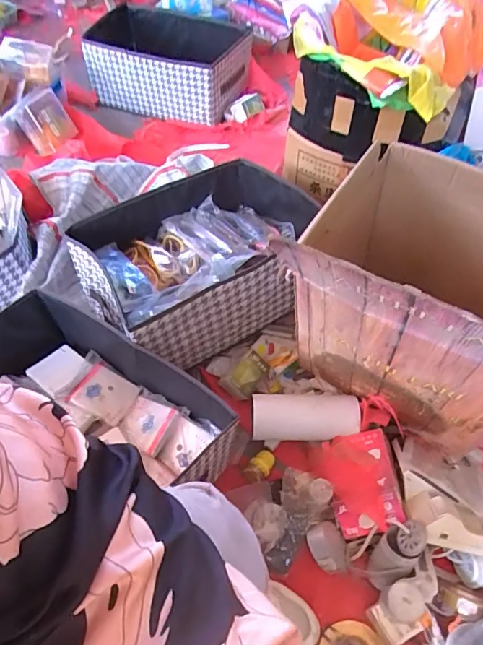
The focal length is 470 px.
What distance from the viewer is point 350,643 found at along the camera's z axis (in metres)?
0.639

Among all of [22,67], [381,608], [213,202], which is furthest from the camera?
[22,67]

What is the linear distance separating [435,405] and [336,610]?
1.129ft

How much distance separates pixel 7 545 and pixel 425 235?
2.393 feet

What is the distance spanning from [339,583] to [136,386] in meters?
0.455

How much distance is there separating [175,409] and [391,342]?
1.275 feet

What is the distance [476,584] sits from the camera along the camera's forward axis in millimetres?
676

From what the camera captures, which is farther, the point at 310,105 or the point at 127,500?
the point at 310,105

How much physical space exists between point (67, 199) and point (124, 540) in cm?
93.5

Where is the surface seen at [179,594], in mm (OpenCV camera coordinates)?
(-30, 132, 220)

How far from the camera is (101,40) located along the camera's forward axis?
1417mm

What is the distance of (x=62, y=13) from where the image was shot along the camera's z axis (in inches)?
72.94

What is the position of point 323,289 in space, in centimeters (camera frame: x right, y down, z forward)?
(9.2, -3.7, 53.5)

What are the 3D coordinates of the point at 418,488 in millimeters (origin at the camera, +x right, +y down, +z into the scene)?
(269, 254, 710)

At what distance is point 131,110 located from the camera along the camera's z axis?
57.36 inches

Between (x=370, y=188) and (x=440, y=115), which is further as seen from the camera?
(x=440, y=115)

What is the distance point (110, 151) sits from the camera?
1.384 m

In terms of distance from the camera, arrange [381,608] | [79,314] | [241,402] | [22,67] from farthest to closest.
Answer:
[22,67], [241,402], [79,314], [381,608]

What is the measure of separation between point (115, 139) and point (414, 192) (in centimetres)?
99.9

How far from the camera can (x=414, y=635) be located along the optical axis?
0.659 meters

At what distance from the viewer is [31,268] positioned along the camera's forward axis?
0.926 meters

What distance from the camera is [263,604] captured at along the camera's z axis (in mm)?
257
